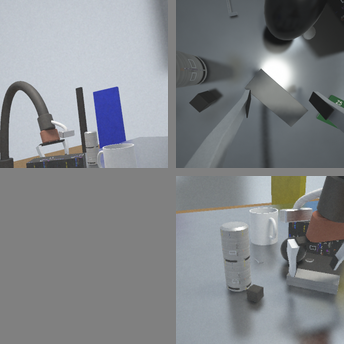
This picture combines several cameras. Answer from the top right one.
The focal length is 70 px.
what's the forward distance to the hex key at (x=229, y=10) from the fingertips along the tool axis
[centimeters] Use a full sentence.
In the pointing direction, the distance still to close between the jaws and the hex key at (x=229, y=10) is 7.1cm.

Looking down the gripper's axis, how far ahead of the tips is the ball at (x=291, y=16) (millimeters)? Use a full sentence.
Ignoring sideways offset, the ball at (x=291, y=16) is ahead of the fingertips along the gripper's pointing direction by 8mm.

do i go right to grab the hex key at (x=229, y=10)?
No

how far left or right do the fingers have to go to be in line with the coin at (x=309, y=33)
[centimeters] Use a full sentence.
Compared with the fingertips, the coin at (x=309, y=33) sits off to the side by 5.2cm right.

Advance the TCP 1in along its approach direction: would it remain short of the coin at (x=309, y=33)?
Yes

